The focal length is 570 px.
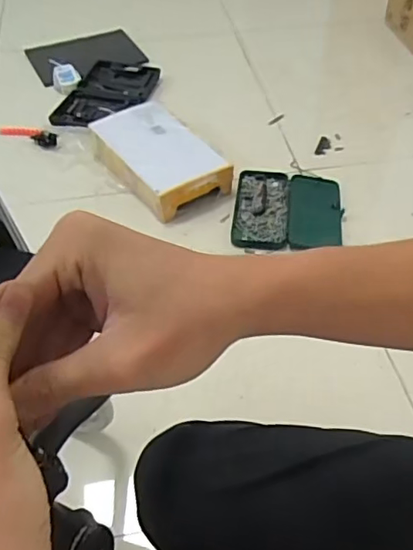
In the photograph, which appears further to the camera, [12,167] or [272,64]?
[272,64]

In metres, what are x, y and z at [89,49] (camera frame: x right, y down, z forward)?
(-0.372, -0.718, 1.828)

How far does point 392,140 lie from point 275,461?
1.310 m

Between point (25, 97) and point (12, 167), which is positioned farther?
point (25, 97)

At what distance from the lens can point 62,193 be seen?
57.26 inches

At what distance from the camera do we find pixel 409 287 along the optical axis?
0.872 feet

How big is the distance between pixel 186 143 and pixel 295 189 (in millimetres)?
285

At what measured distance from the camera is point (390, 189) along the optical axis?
1399mm

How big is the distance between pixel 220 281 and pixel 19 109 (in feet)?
5.180

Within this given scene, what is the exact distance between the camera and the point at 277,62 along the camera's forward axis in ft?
6.114

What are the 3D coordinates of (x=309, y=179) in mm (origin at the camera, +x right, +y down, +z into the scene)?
(252, -232, 1378)

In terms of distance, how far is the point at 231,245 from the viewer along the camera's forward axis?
1.240m

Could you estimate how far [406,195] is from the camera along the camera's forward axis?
54.45 inches

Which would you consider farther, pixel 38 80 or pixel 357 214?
pixel 38 80

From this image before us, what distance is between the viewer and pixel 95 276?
23.2 centimetres

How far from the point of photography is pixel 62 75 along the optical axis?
1.635 metres

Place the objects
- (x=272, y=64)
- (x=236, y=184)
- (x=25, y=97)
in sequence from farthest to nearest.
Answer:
1. (x=272, y=64)
2. (x=25, y=97)
3. (x=236, y=184)

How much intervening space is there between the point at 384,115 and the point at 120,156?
2.536 ft

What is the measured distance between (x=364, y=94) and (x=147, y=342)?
1.632m

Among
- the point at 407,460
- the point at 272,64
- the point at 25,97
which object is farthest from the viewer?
the point at 272,64

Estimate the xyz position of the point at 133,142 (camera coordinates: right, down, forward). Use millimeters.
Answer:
(-170, -313, 1349)

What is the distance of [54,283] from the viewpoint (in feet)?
0.756

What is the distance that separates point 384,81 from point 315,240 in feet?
2.622
